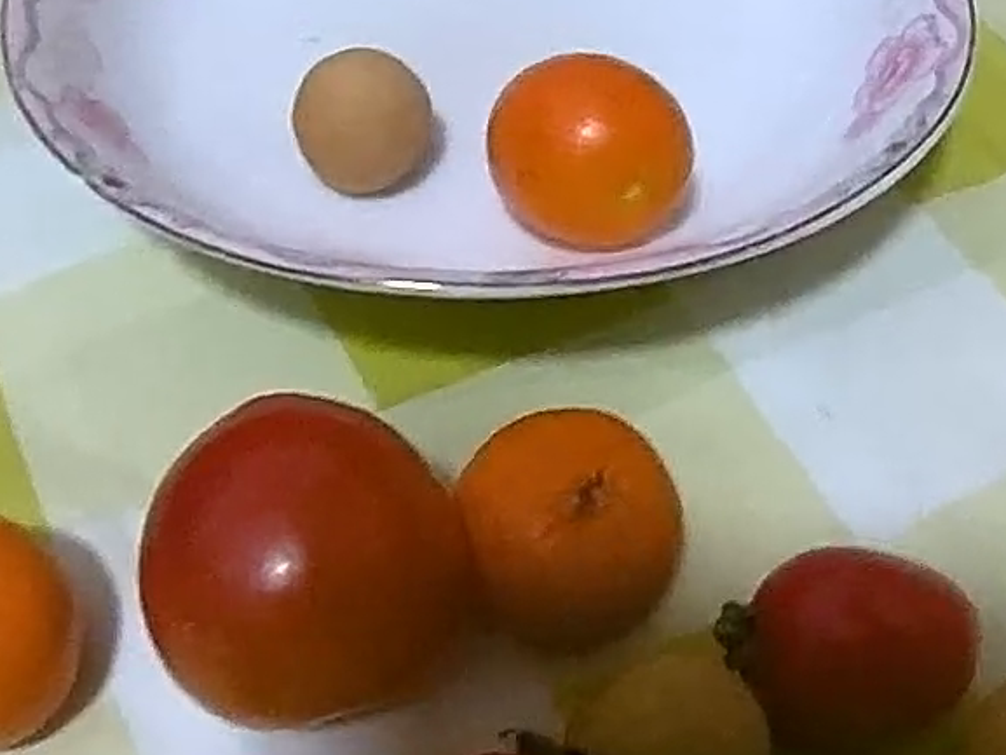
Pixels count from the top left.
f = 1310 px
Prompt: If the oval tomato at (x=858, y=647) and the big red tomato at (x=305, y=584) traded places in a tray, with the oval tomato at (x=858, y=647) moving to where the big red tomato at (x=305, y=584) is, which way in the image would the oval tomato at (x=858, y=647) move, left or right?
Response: Left.

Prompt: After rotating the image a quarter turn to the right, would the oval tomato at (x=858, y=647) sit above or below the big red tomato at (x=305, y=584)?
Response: Below.

